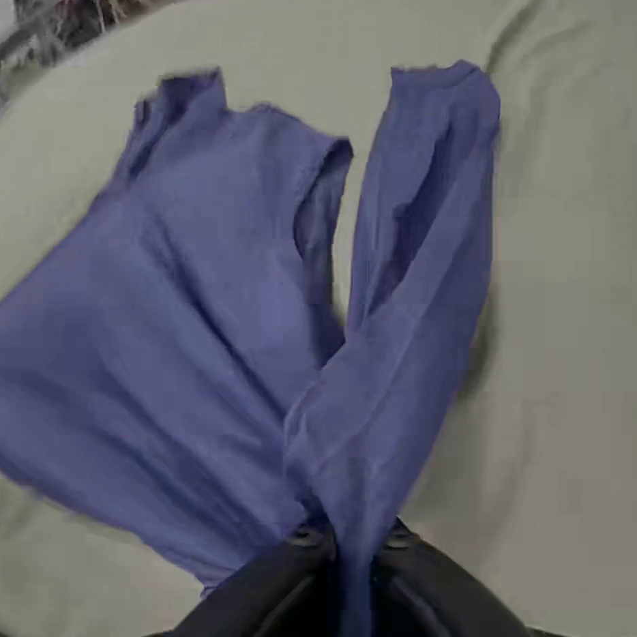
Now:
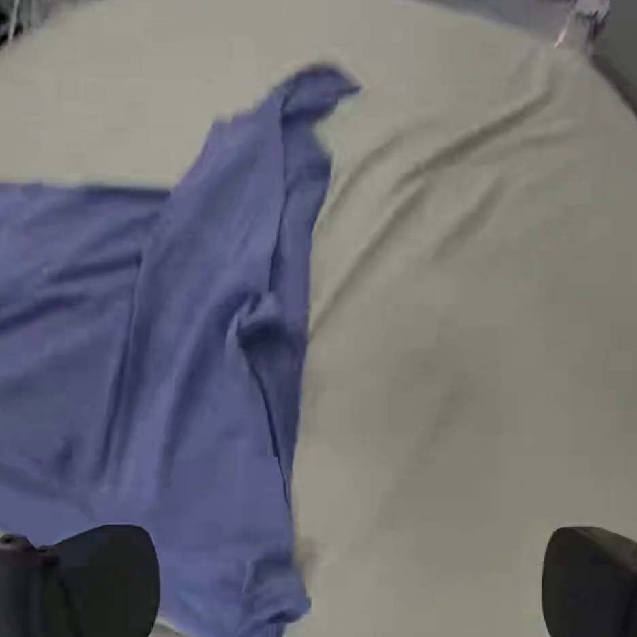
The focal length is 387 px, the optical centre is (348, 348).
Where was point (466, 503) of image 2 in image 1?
[612, 490]
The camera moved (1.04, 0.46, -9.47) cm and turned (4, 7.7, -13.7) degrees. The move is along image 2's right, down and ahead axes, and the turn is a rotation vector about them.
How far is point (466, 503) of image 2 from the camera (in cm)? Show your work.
Same point in image 1: (612, 490)
Lens distortion: too large to triangulate
Estimated depth ≈ 30.0 cm
